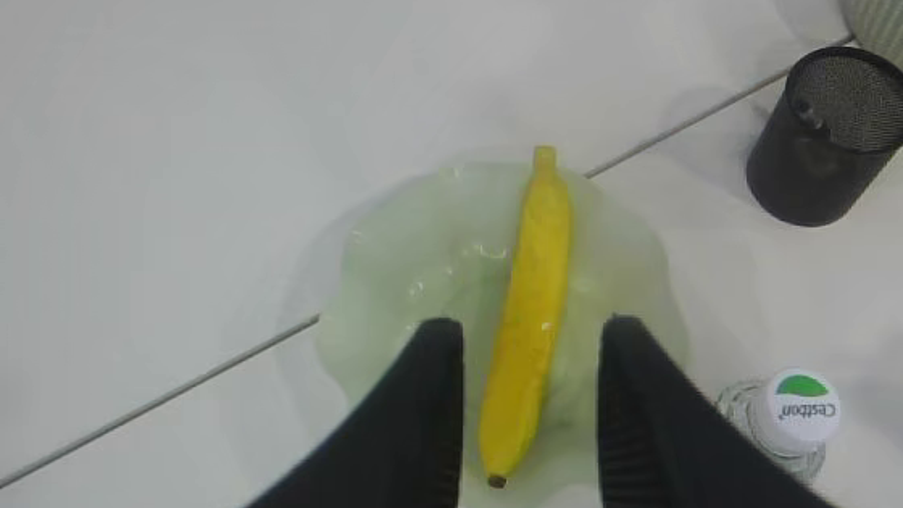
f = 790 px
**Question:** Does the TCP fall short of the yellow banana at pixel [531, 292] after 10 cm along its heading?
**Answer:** yes

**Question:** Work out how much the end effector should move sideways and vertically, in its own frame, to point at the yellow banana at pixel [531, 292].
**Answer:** right 0.4 cm, down 18.2 cm

